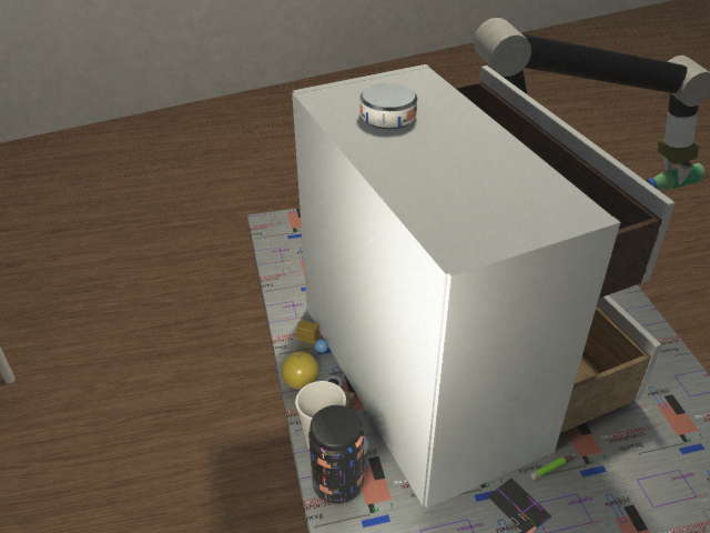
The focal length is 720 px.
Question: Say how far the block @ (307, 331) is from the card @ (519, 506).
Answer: 49 centimeters

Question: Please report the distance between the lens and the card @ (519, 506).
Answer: 109 centimeters

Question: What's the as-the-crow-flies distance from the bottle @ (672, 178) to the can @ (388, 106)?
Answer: 91 centimeters

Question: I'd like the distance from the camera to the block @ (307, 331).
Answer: 135 centimeters

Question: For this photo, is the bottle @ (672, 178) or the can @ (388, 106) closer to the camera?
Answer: The can

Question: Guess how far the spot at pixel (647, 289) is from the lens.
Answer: 245 centimeters

